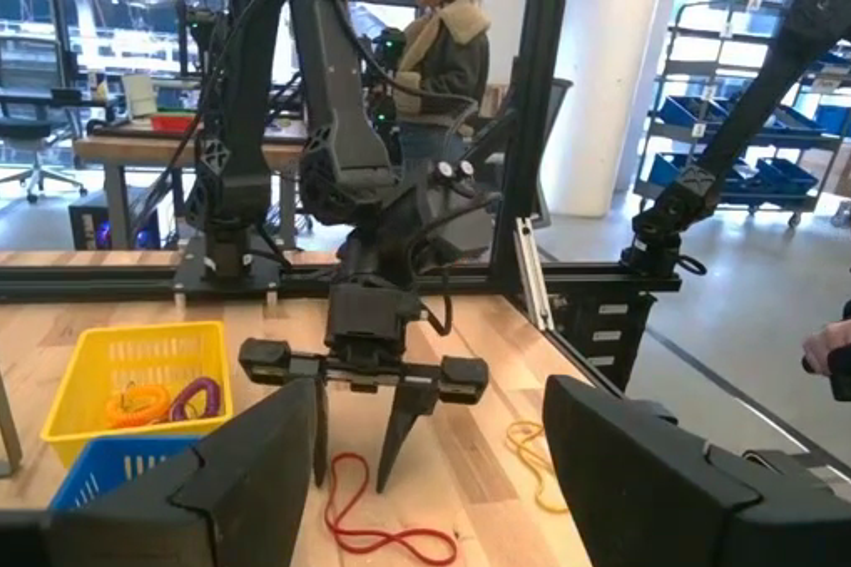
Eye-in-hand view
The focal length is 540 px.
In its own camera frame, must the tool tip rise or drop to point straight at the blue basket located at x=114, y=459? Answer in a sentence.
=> In my own camera frame, to point at the blue basket located at x=114, y=459 I have to go down.
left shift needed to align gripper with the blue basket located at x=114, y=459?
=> Yes
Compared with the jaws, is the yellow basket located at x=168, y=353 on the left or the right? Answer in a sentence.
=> Compared with the jaws, the yellow basket located at x=168, y=353 is off to the left.
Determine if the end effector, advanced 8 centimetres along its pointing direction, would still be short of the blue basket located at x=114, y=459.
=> Yes
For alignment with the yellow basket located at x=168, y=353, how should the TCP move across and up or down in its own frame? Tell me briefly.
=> Shift 20.1 centimetres left and 14.2 centimetres down.
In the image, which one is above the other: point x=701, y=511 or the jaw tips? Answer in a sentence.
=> In the image, the jaw tips are above point x=701, y=511.
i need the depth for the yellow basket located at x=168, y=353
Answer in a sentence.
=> The distance from the camera to the yellow basket located at x=168, y=353 is 46.6 centimetres.
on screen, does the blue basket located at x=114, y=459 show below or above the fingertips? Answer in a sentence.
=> In the picture, the blue basket located at x=114, y=459 is below the fingertips.
